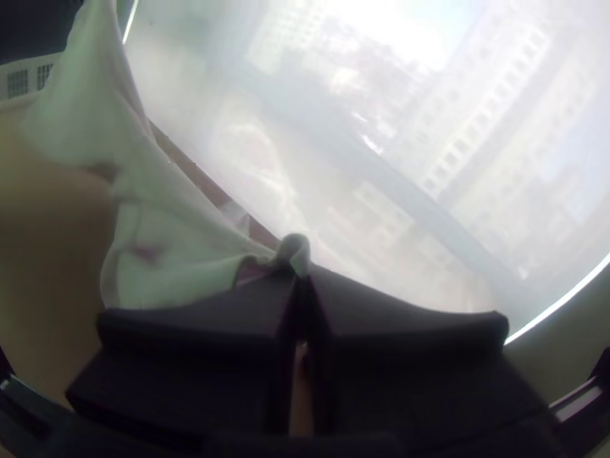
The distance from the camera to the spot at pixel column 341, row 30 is 58 centimeters.
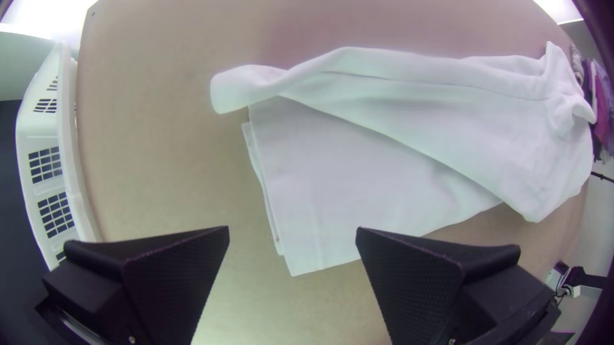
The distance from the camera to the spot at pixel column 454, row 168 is 15 centimeters.
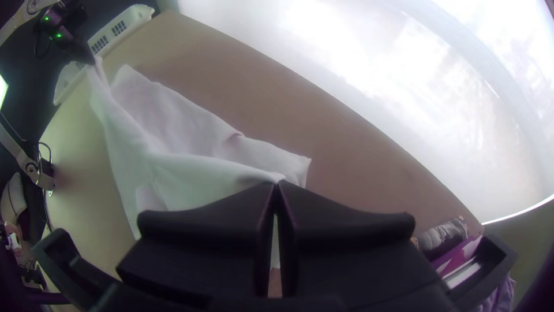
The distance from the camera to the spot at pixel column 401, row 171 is 30 centimeters.
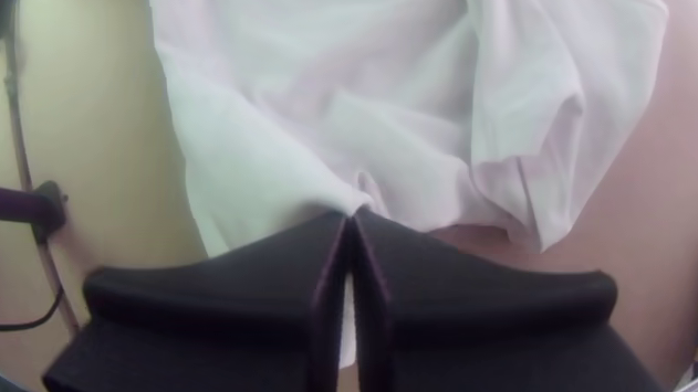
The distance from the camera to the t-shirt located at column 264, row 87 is 25 centimeters.
